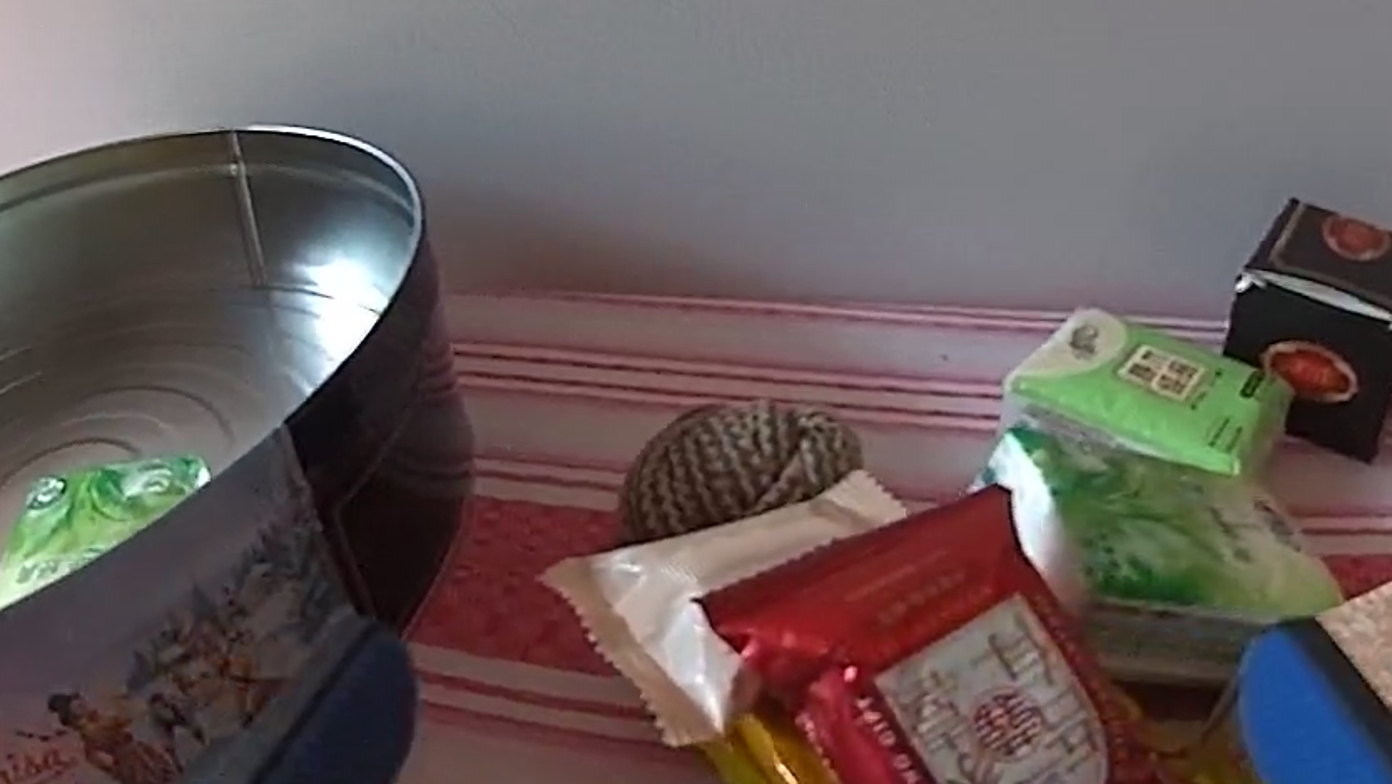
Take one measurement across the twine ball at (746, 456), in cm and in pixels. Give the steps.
Real span ≈ 5.3 cm
Edges: (622, 489), (852, 429)
Span in pixels = sqrt((852 - 622)^2 + (489 - 429)^2) = 238 px
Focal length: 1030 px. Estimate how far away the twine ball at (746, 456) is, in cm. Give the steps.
Depth = focal length * real span / span in pixels = 1030 * 5.3 / 238 = 22.9 cm
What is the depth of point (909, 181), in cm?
33.2
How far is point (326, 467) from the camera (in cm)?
17.9
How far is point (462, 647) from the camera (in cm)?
21.3
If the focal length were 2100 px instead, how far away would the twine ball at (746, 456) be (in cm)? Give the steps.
Depth = focal length * real span / span in pixels = 2100 * 5.3 / 238 = 46.8 cm
